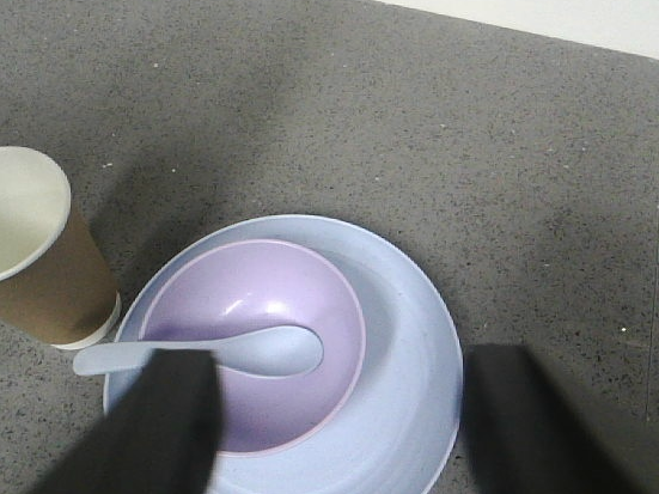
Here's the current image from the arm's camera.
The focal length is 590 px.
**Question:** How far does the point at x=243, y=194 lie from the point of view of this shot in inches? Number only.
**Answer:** 18.8

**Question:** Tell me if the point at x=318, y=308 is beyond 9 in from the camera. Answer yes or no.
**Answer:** yes

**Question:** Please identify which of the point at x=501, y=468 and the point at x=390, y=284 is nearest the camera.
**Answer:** point at x=501, y=468

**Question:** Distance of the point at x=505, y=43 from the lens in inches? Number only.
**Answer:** 22.1

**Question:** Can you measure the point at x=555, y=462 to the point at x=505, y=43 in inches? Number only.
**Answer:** 21.4

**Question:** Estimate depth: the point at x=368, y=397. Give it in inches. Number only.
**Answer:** 15.2

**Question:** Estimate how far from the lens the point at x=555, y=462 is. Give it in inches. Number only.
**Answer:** 3.3

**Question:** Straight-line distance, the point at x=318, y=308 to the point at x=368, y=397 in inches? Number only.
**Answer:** 2.6

